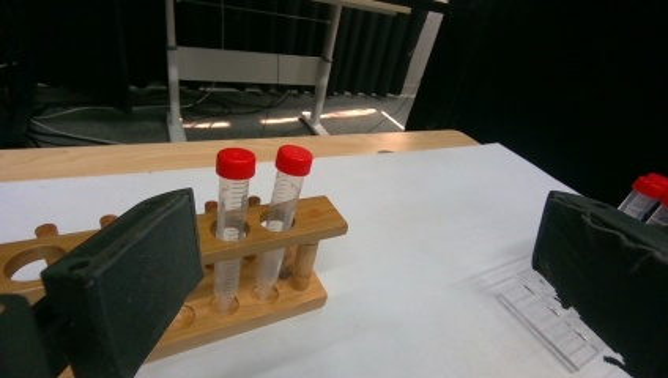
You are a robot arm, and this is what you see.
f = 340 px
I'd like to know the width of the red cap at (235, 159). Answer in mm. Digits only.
20

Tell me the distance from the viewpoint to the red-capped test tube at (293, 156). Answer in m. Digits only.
0.195

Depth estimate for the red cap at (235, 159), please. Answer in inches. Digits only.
7.1

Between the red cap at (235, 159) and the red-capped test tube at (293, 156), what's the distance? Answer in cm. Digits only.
3.3

